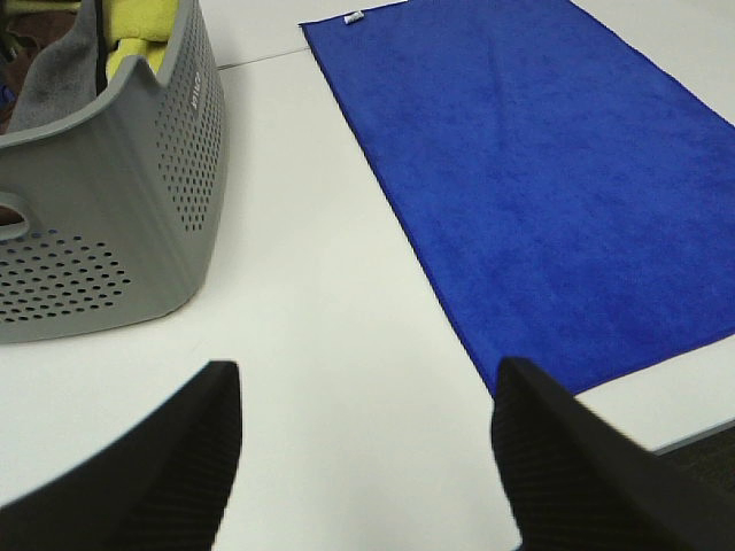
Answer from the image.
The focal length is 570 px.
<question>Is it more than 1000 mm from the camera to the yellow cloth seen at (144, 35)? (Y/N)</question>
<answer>N</answer>
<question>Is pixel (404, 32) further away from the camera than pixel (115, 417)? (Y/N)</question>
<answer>Y</answer>
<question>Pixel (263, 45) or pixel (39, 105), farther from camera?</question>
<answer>pixel (263, 45)</answer>
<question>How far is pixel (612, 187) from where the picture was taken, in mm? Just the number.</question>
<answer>503</answer>
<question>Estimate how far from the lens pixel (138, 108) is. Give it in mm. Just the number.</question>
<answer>364</answer>
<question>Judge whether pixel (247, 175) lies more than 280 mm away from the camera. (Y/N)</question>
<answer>Y</answer>
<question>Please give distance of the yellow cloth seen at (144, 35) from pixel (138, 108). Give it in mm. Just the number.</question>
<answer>225</answer>
